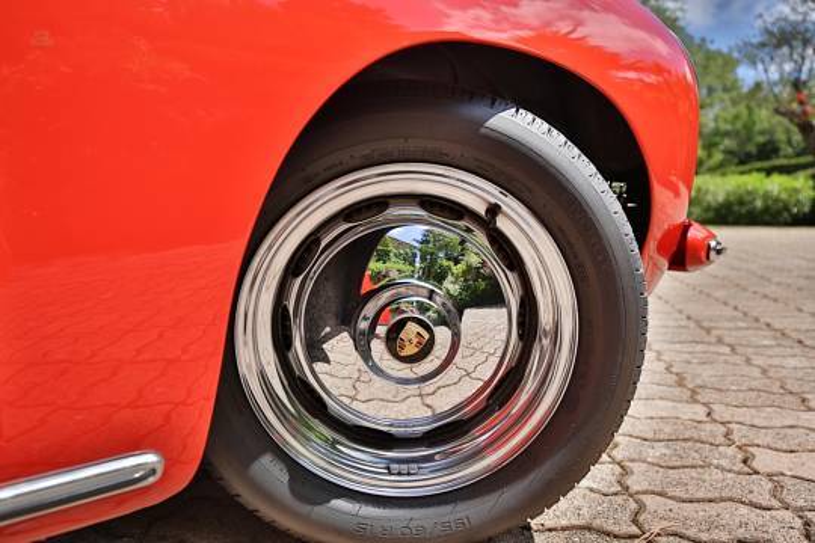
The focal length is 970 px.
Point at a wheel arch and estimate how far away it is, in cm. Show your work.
Pixel: (525, 92)
Opposite edges: (378, 59), (646, 165)
Size in the image = sqrt((646 - 378)^2 + (165 - 59)^2) = 288 px
True size ≈ 37.5 cm
Depth = focal length * true size / size in the image = 970 * 37.5 / 288 = 126.3 cm
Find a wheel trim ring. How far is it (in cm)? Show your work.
Pixel: (483, 441)
Opposite edges: (242, 377), (574, 299)
Size in the image = sqrt((574 - 242)^2 + (377 - 299)^2) = 341 px
True size ≈ 39.9 cm
Depth = focal length * true size / size in the image = 970 * 39.9 / 341 = 113.5 cm
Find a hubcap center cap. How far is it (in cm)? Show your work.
Pixel: (406, 331)
Opposite edges: (362, 305), (453, 358)
Size in the image = sqrt((453 - 362)^2 + (358 - 305)^2) = 105 px
True size ≈ 12.6 cm
Depth = focal length * true size / size in the image = 970 * 12.6 / 105 = 116.4 cm
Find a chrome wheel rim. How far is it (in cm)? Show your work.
Pixel: (412, 335)
Opposite edges: (249, 401), (563, 260)
Size in the image = sqrt((563 - 249)^2 + (401 - 260)^2) = 344 px
True size ≈ 41.1 cm
Depth = focal length * true size / size in the image = 970 * 41.1 / 344 = 115.9 cm
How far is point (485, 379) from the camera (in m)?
1.18
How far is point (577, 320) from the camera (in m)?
1.13
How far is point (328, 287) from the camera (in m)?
1.16
